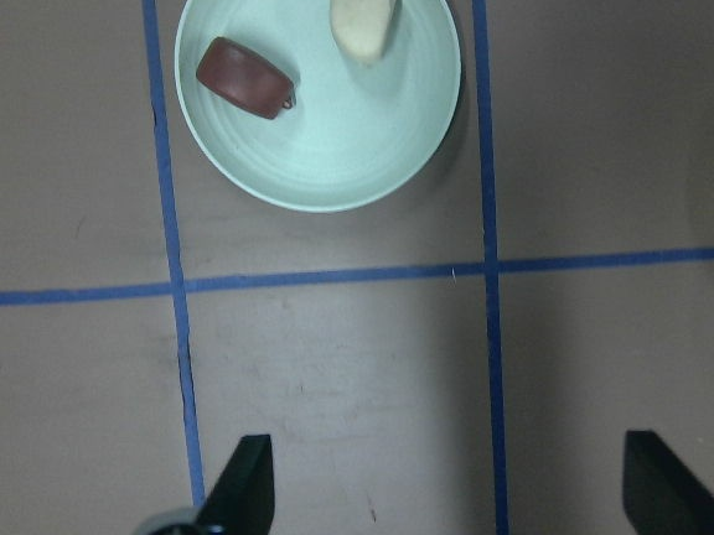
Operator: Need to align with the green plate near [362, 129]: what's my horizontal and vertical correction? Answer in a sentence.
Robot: You point straight at the green plate after moving 4.1 cm left and 11.1 cm up.
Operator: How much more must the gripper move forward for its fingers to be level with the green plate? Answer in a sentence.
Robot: Moving straight along its axis, the tool tip reaches the level of the green plate after 28.0 cm.
